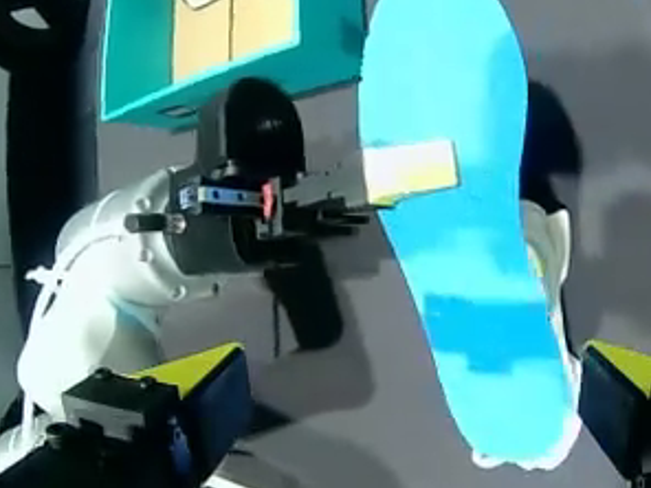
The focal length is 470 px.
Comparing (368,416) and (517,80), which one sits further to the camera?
(368,416)

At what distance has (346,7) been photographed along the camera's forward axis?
1.553 ft

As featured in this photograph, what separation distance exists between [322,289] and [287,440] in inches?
10.40

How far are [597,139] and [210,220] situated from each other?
1.180 ft

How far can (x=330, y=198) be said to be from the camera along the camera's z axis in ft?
0.71

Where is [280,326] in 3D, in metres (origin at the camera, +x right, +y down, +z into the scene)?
(-0.064, 0.114, 0.638)

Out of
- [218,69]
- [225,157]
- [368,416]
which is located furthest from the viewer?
[368,416]

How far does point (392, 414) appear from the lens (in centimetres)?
55.7

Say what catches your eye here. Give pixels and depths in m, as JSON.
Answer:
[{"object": "insole", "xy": [458, 183], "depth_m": 0.195}]

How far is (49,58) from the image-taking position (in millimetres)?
2223

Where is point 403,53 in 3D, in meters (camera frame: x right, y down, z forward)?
(0.037, -0.094, 0.215)

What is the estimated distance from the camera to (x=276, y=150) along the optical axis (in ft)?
0.91

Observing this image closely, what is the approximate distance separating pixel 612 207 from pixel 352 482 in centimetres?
50.3

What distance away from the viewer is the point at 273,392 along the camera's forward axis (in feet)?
2.19

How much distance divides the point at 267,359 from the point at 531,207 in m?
0.44

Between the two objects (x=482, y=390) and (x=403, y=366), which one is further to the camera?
(x=403, y=366)

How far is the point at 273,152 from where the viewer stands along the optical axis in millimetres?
275

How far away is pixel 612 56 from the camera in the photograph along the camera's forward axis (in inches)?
14.30
